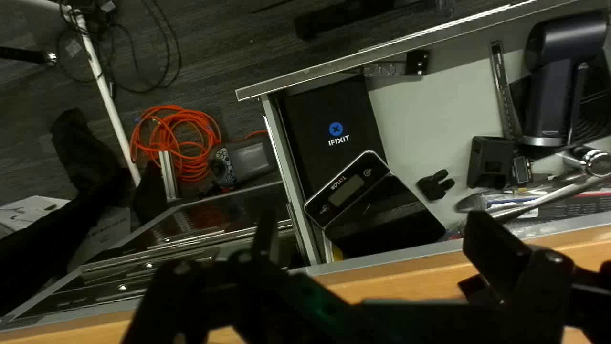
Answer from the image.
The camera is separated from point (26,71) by 1.53 metres.
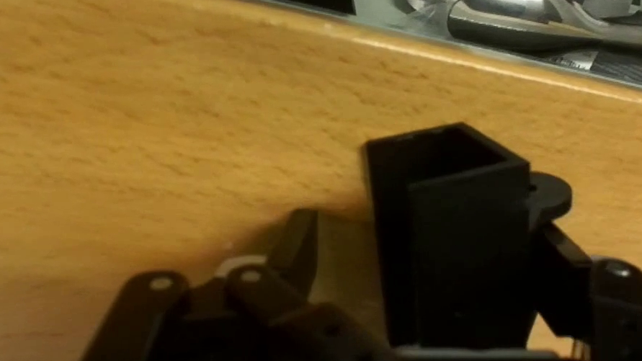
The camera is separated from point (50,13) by 0.12 metres.
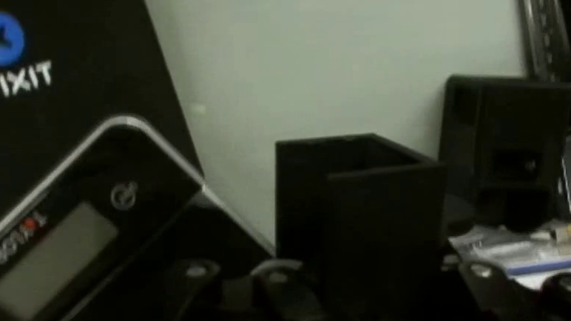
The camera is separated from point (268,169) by 0.29 metres.
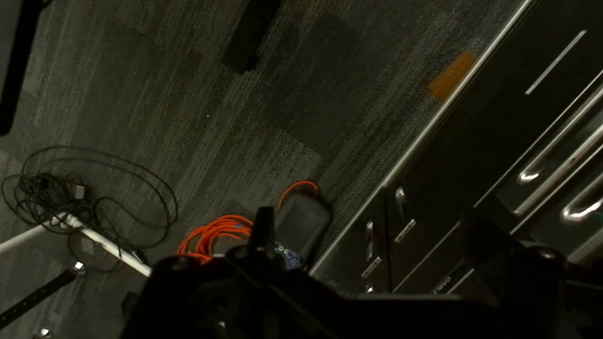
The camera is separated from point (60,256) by 1.42 metres.
